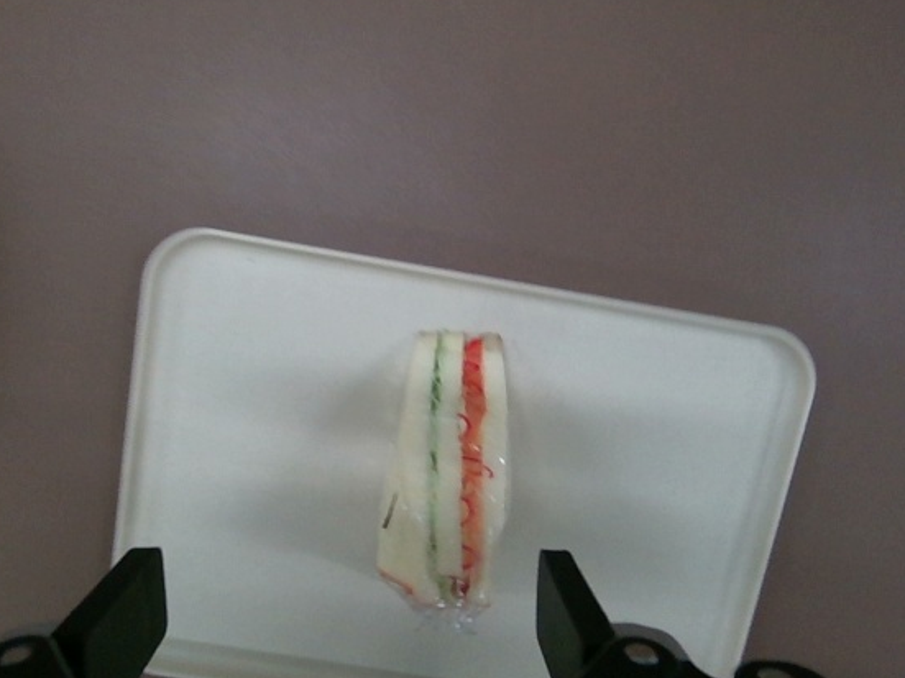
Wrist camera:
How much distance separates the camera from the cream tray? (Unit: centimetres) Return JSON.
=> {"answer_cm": 36.7}
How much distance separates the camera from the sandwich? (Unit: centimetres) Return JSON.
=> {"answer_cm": 32.6}
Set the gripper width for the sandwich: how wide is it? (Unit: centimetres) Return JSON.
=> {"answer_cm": 6.2}
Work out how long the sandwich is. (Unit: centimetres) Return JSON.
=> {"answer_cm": 14.7}
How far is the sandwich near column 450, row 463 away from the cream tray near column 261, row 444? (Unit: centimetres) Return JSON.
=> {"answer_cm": 11.3}
